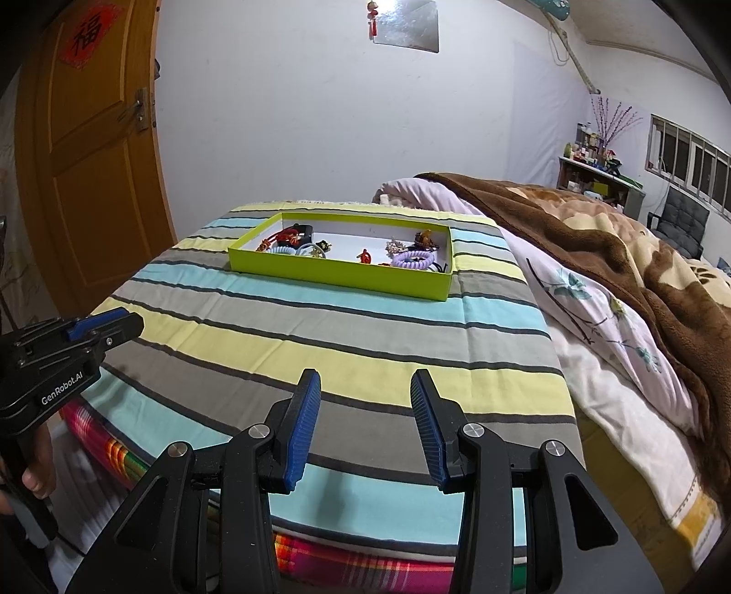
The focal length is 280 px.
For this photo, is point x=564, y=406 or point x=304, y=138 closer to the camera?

point x=564, y=406

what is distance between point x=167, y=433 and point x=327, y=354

around 14.9 cm

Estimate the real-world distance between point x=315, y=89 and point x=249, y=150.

around 44.8 cm

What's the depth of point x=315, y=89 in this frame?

around 105.7 cm

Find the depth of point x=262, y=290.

around 31.3 cm

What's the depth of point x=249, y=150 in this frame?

around 114.4 cm

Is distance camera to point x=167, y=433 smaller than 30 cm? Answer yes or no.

yes

